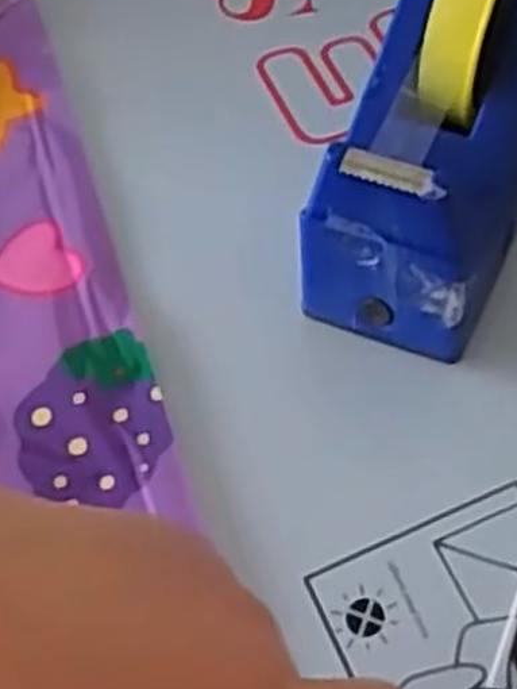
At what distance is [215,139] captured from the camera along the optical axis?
51.0 centimetres

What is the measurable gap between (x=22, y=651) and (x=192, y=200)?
0.943 ft

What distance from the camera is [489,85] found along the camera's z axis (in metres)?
0.39

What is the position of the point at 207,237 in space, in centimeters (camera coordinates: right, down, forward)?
(-2.3, -4.9, 48.6)

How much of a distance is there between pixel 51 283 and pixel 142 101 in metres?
0.11

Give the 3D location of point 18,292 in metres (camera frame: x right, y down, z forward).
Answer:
(-0.104, -0.022, 0.467)

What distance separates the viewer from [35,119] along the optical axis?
0.52 m

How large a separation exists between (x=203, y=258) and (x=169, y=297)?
0.078ft

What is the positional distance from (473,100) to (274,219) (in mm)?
127

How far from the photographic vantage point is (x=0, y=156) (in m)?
0.51

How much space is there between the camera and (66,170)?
1.642 ft

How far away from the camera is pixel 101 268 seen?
0.47 meters

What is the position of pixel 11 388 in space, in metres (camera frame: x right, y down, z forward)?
(-0.100, 0.018, 0.436)

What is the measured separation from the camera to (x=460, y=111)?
15.30 inches

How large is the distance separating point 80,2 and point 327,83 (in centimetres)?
14.0

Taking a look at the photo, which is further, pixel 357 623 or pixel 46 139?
pixel 46 139

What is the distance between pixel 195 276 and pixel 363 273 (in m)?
0.11

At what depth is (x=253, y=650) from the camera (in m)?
0.28

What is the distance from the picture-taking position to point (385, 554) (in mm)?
383

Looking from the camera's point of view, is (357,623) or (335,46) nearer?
(357,623)
